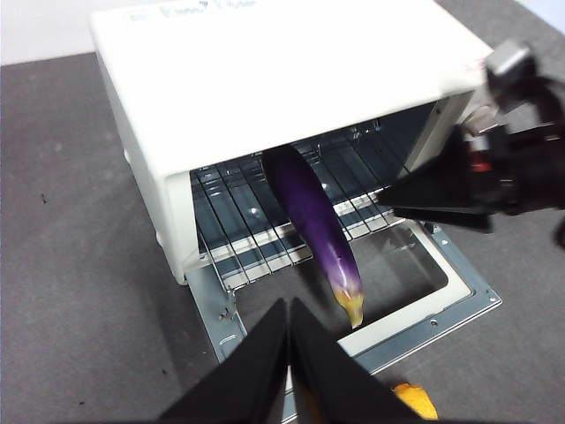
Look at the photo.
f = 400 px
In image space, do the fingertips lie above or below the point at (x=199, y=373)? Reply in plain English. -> In the photo, the fingertips are above the point at (x=199, y=373).
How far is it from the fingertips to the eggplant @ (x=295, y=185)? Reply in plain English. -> 278 mm, roughly.
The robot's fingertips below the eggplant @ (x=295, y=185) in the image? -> Yes.
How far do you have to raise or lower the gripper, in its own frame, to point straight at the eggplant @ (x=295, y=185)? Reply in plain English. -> Shift 42 mm down.
